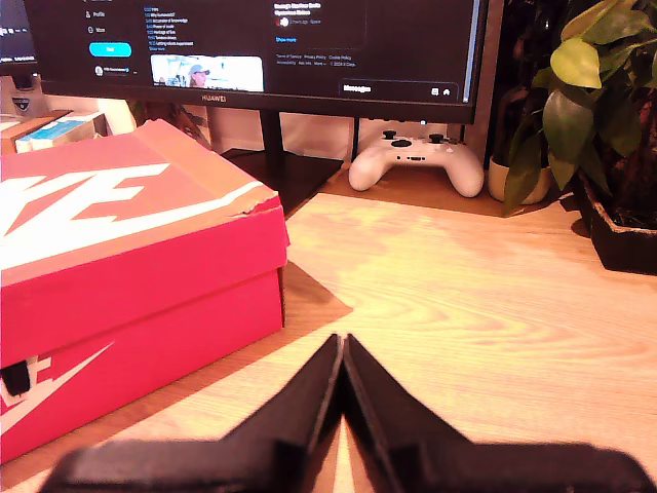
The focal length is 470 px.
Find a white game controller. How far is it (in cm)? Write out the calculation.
Position in the image: (391, 151)
Edge pixels: (355, 159), (483, 166)
Apparent size = sqrt((483 - 355)^2 + (166 - 159)^2) = 128 px
True size: about 15.0 cm
Distance = focal length * true size / apparent size = 470 * 15.0 / 128 = 55.1 cm
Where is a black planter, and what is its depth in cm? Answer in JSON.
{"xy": [626, 249], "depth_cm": 38.7}
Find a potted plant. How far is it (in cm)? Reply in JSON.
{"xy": [593, 130], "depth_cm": 39.0}
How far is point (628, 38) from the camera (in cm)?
34.0
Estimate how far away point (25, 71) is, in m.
0.67
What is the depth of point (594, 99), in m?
0.38
